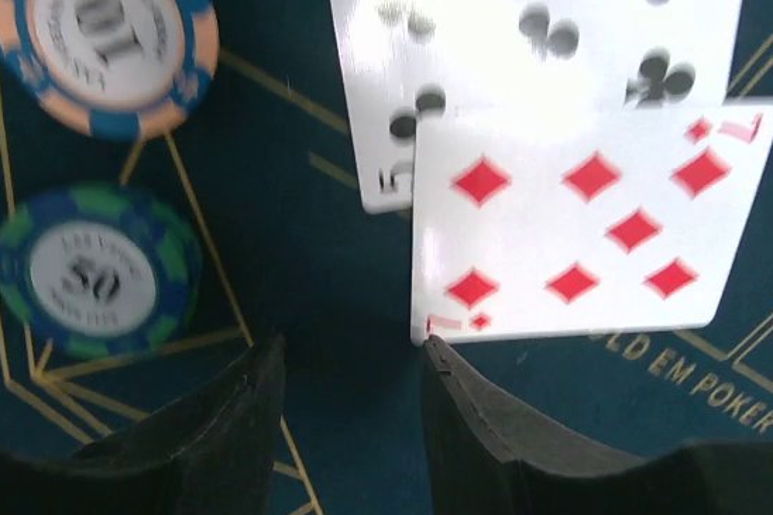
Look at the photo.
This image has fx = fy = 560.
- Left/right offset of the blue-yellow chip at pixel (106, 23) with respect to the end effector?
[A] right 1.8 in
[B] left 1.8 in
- B
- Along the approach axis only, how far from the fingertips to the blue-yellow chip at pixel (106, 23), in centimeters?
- 1.9 cm.
